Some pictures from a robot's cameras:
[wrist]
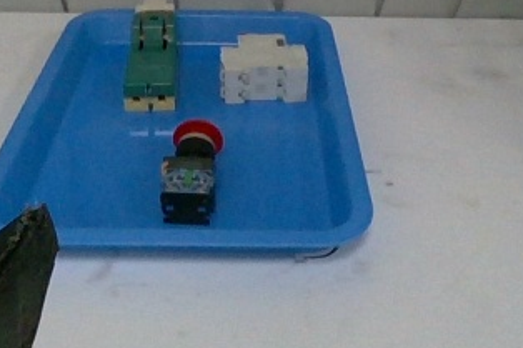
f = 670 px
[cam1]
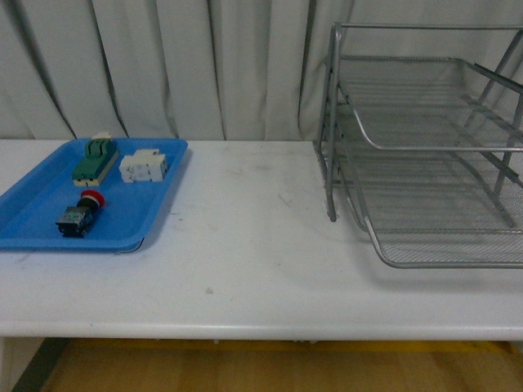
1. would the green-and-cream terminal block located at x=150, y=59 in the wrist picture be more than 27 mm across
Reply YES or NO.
YES
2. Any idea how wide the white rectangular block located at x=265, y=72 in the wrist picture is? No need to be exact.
77 mm
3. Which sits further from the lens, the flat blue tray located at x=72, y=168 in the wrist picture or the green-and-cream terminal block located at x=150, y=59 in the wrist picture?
the green-and-cream terminal block
